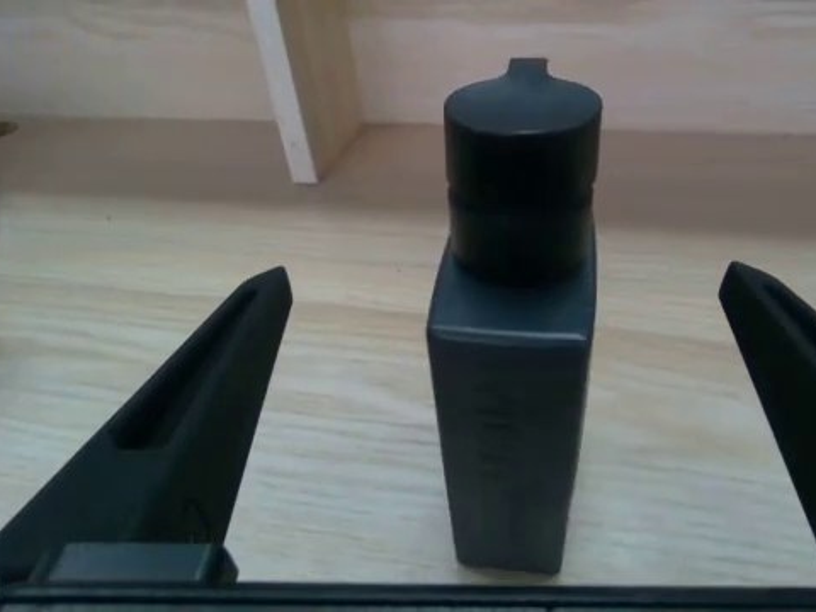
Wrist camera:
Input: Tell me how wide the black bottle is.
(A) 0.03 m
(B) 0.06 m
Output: A
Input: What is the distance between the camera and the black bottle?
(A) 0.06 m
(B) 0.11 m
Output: B
